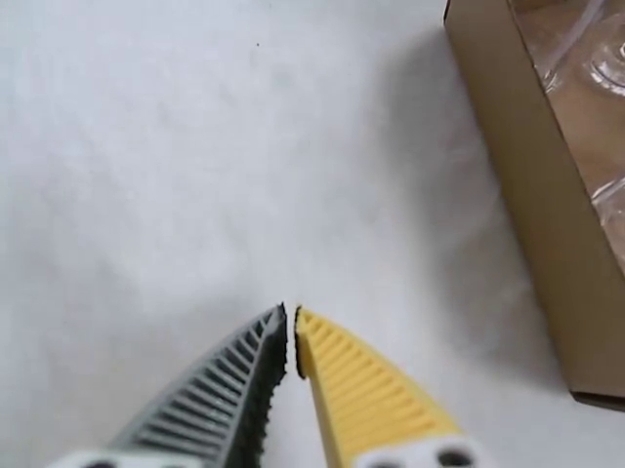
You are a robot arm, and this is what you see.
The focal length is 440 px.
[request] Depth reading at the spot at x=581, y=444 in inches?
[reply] That's 5.4 inches.
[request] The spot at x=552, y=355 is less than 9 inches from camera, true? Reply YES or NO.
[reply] YES
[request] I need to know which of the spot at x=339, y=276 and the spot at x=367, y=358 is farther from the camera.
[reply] My answer is the spot at x=339, y=276.
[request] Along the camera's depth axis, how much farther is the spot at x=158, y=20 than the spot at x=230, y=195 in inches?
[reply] Just about 1.2 inches.
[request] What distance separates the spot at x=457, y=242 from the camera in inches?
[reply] Somewhere near 6.3 inches.
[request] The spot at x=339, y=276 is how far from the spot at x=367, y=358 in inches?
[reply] Around 2.1 inches.
